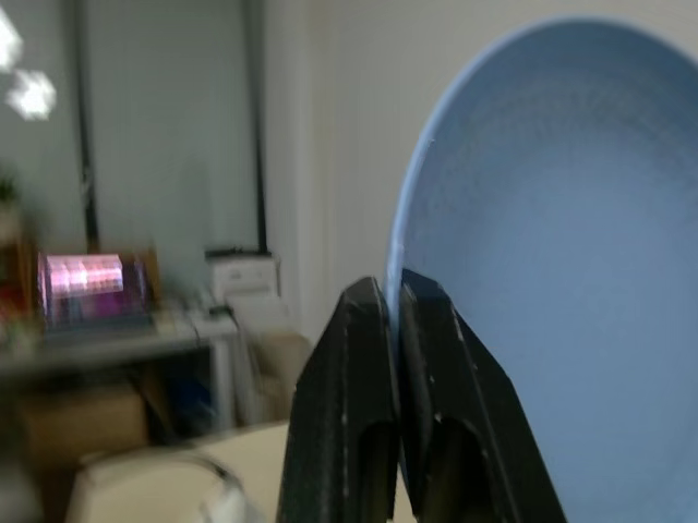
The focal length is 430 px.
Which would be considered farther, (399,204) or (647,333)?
(647,333)

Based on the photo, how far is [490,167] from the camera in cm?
12.5

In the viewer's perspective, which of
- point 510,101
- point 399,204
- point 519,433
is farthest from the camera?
point 510,101

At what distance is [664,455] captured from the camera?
0.437 feet

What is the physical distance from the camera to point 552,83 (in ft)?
0.425

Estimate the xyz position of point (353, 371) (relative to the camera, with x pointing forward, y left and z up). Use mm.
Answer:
(64, -2, -16)

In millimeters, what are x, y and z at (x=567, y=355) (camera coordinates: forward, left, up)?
(126, -66, -28)

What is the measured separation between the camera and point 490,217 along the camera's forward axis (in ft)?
0.415

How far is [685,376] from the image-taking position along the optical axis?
0.137 meters

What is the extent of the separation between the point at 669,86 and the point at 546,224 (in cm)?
6.2

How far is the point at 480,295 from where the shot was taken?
120mm

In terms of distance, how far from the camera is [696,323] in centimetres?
14.2

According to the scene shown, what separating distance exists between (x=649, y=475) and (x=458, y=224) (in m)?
0.099

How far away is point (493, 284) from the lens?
4.81 inches

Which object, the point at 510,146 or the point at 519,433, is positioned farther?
the point at 510,146

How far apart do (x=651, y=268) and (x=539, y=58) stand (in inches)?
3.20

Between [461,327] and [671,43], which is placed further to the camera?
[671,43]

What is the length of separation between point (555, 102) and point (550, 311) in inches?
2.56

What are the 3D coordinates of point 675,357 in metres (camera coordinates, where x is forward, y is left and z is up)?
(0.138, -0.108, -0.032)

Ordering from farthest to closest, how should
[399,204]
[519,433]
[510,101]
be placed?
1. [510,101]
2. [399,204]
3. [519,433]

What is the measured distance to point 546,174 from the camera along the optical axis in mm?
136

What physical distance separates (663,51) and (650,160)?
36 mm
